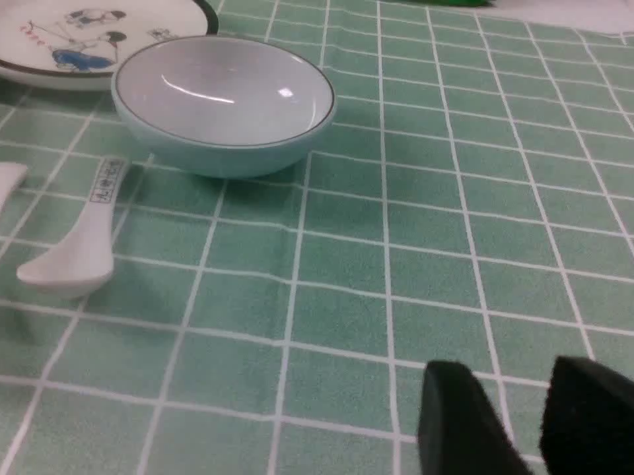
(1) For this image, determine the depth of the point at (441, 261).
Solution: 320 mm
(2) For this image, determine the depth of the point at (292, 26).
Solution: 518 mm
(3) For this image, determine the depth of the point at (241, 344).
Solution: 261 mm
(4) For this image, determine the depth of the point at (405, 274).
Solution: 309 mm
(5) For this image, determine the depth of the point at (97, 328).
Solution: 257 mm
(6) For this image, determine the depth of the point at (351, 190).
Solution: 357 mm
(7) If I'm looking through this camera, how far away is the point at (1, 301)?
Solution: 260 mm
(8) distance the point at (405, 274) and the point at (1, 301)
Solution: 191 mm
